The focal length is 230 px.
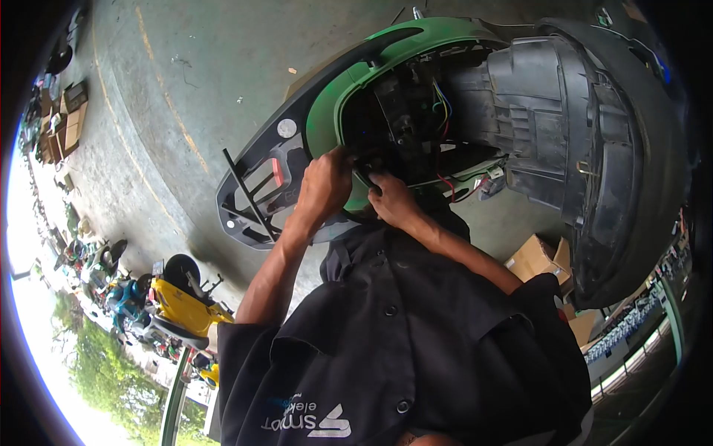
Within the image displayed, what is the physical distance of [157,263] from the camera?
1.473 meters

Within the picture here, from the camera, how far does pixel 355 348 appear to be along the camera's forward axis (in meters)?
0.200

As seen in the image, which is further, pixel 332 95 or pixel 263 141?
pixel 332 95

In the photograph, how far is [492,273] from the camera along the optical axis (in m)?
0.300

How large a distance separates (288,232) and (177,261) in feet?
7.711

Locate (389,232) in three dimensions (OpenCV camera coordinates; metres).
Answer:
(0.055, 0.022, 0.403)

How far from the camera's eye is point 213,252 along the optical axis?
1967mm

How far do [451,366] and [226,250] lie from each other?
219.1cm

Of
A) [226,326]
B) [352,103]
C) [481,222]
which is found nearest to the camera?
[226,326]

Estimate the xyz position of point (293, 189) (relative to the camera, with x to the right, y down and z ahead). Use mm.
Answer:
(-115, -54, 391)

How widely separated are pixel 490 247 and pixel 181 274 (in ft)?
9.484

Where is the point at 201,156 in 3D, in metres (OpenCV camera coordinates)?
(-1.123, -0.459, 1.308)

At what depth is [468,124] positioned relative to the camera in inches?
17.93

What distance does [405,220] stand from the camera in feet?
1.238

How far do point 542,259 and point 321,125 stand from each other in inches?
72.22

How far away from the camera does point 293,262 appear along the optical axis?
0.310 metres

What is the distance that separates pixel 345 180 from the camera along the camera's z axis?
1.066 ft

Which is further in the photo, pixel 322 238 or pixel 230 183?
pixel 322 238

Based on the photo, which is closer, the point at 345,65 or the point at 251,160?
the point at 345,65

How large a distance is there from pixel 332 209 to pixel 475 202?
147.5 centimetres

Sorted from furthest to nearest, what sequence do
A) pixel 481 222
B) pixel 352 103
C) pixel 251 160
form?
pixel 481 222, pixel 352 103, pixel 251 160

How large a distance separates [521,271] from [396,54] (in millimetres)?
2079

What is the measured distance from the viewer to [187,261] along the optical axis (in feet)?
6.184
